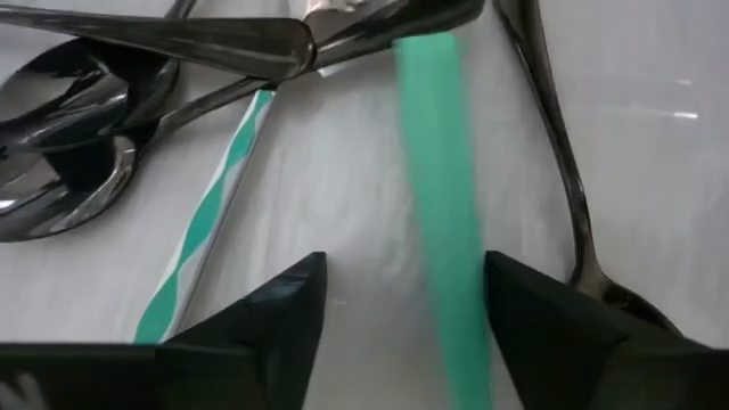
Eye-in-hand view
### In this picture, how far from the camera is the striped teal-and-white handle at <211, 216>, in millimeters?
It's roughly 106 millimeters from the lens.

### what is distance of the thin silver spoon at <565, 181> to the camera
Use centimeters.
Roughly 11 centimeters.

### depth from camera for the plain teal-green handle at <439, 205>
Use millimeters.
About 105 millimeters from the camera.

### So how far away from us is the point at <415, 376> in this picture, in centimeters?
About 10 centimeters from the camera.

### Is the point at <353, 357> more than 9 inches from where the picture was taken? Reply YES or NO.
NO

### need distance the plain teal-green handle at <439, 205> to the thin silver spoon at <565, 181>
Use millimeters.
Roughly 41 millimeters in a straight line.

